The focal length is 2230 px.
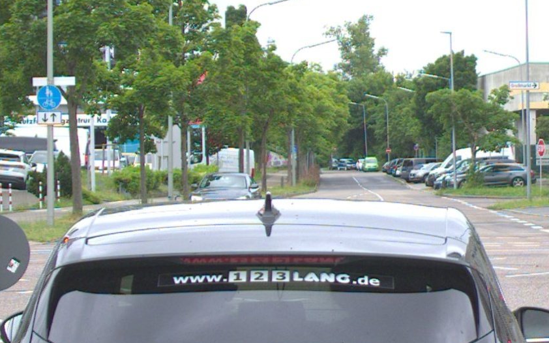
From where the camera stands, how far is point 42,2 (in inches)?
2171

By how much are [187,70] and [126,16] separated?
12.9 metres

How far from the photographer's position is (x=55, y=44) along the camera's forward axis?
181 feet

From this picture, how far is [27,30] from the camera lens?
181ft

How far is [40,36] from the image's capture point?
55.3 m

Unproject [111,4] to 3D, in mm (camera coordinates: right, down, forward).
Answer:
(-3962, -4057, 54907)

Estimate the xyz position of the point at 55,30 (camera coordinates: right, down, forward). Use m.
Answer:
(-5.34, -3.42, 55.04)

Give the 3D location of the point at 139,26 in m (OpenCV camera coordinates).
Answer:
(-3.29, -3.52, 54.76)

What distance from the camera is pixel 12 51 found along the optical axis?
191ft

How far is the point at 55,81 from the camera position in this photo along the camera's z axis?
5740cm

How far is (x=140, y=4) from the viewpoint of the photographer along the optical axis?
55072 millimetres

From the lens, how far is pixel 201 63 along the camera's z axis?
6967 centimetres

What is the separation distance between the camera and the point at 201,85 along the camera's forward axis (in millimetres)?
70813
